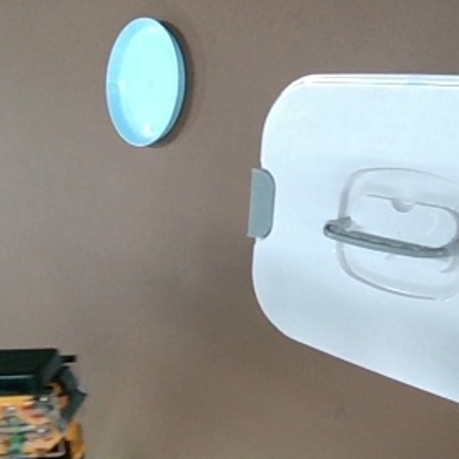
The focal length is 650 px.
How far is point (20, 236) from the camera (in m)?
1.298
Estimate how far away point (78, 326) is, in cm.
116.5
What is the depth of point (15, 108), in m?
1.271
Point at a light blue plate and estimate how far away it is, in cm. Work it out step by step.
Pixel: (145, 69)
Edges: (146, 19), (146, 145)
Apparent size = 145 - 19 = 126 px
True size ≈ 18.2 cm
Distance from the camera = focal length · true size / apparent size = 650 · 18.2 / 126 = 93.9 cm
